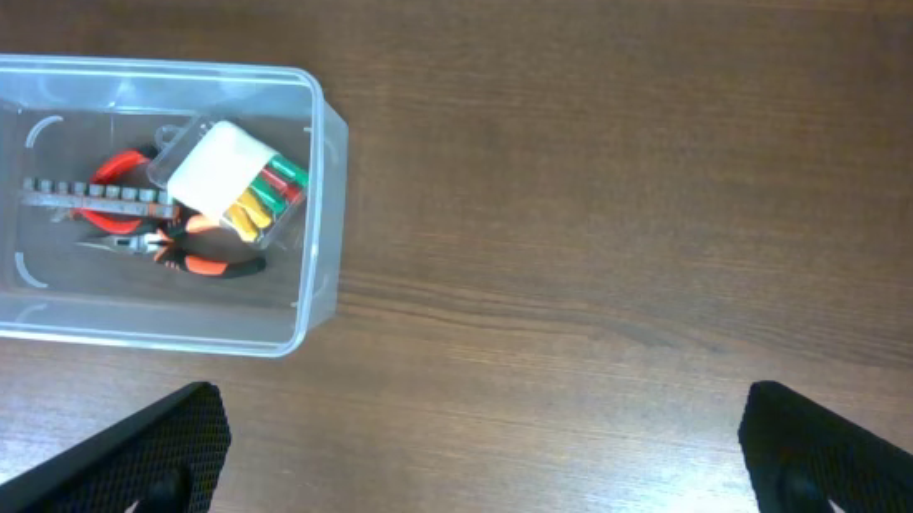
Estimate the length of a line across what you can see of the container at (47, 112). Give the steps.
Real size: about 18.9 cm
Edges: (136, 346), (151, 63)
Apparent size = sqrt((151 - 136)^2 + (346 - 63)^2) = 283 px
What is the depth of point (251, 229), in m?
0.406
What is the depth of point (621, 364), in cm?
42.0
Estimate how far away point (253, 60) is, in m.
0.455
